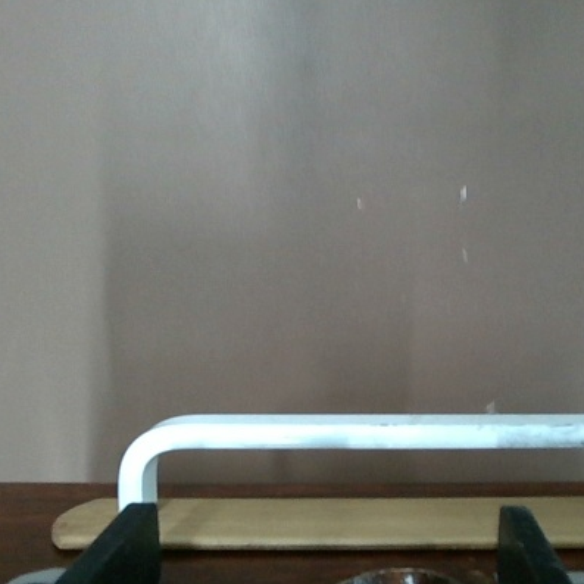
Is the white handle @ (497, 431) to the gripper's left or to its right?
Right.

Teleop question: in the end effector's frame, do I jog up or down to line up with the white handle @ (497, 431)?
Up.

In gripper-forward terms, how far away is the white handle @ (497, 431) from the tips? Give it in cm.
Around 2.6 cm.

